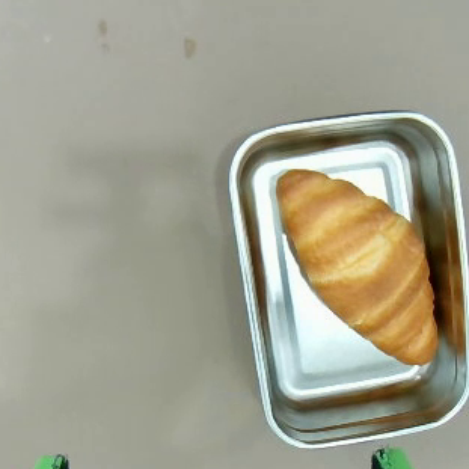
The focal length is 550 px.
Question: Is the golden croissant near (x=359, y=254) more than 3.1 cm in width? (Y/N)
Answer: Y

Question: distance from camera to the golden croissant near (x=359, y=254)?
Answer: 29.3 cm

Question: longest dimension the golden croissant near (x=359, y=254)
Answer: 12.1 cm

